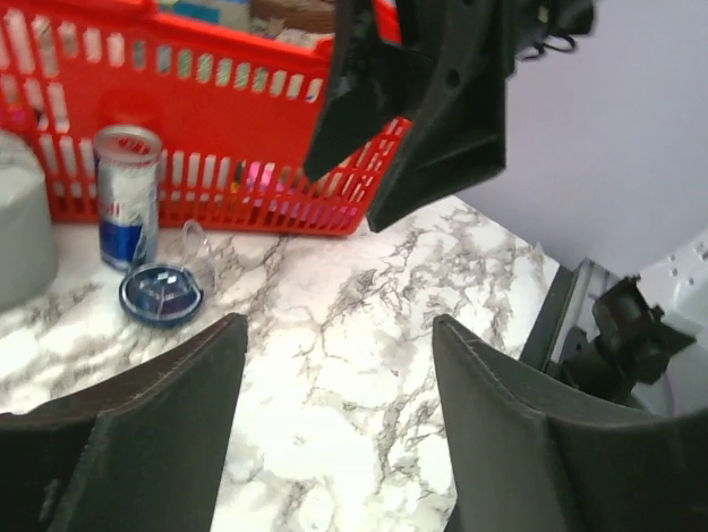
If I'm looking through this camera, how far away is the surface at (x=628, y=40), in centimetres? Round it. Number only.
61
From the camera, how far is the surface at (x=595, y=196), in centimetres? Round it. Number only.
72
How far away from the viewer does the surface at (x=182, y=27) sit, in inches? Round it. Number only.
13
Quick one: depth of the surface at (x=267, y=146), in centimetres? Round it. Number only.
44
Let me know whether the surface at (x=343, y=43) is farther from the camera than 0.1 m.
yes
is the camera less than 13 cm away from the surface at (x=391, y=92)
no
